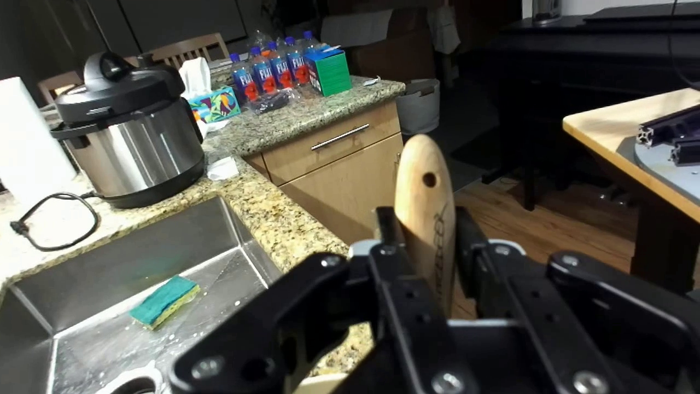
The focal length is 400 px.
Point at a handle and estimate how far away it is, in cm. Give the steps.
Pixel: (424, 198)
Endpoints: (403, 229), (455, 223)
Span in the image = √((455 - 403)² + (229 - 223)²) = 52 px
Physical span ≈ 2.0 cm
Distance = focal length · physical span / span in the image = 400 · 2.0 / 52 = 15.4 cm
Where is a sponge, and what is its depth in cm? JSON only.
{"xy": [176, 293], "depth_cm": 78.3}
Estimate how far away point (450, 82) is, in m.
3.627
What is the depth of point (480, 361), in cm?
8.5
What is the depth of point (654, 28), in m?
1.356
